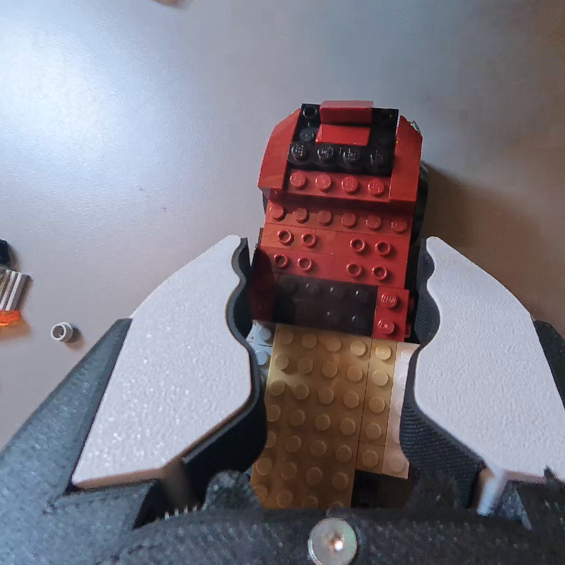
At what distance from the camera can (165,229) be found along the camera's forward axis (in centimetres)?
17.5

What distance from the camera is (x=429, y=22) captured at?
15.7cm

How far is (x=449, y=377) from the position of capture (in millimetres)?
74

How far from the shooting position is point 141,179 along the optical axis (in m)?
0.181

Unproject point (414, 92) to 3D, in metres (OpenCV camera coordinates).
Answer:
(0.055, -0.078, 0.155)

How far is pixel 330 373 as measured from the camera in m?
0.126

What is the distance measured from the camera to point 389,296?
120mm

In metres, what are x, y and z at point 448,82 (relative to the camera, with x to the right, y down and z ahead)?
(0.068, -0.081, 0.152)

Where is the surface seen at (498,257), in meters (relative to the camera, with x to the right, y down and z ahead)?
(0.081, -0.010, 0.138)

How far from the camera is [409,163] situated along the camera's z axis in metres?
0.116

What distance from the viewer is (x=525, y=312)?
8.7 cm

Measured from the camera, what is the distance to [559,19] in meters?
0.143
